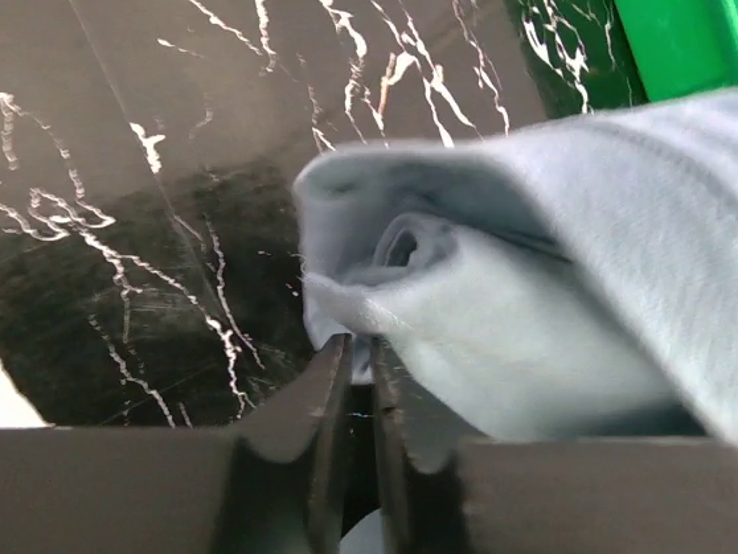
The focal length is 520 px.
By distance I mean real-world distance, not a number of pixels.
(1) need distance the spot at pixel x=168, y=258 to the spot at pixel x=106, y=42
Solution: About 6.9 centimetres.
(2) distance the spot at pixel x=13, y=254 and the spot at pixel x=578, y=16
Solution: About 32.8 centimetres, straight-line.
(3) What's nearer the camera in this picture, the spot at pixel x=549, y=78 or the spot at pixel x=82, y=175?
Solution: The spot at pixel x=82, y=175, it seems.
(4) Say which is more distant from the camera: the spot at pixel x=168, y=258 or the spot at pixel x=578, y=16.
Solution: The spot at pixel x=578, y=16 is deeper.
